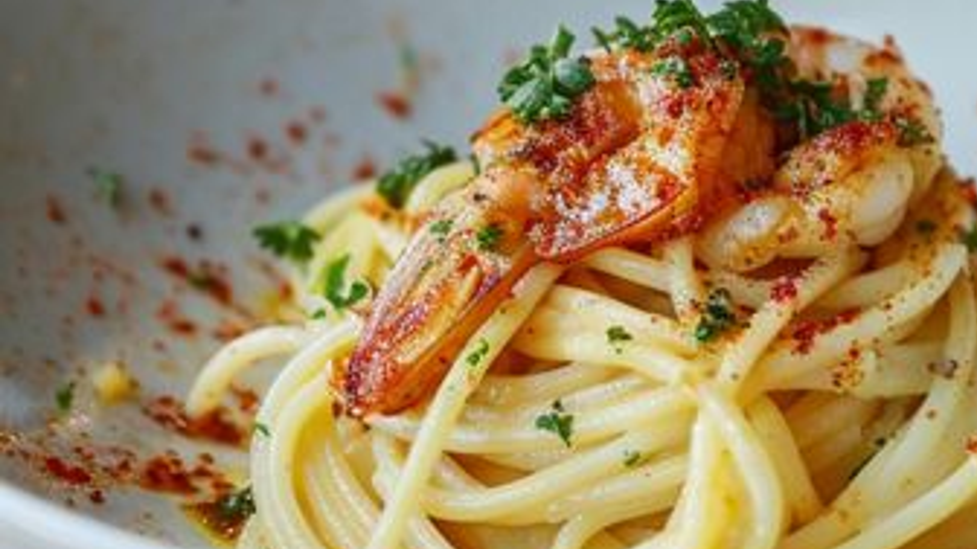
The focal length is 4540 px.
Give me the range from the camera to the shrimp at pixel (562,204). 0.618 m
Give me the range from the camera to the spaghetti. 0.617 m
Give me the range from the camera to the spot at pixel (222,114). 0.691 m
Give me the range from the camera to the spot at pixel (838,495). 0.618 m
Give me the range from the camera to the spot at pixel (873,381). 0.625 m
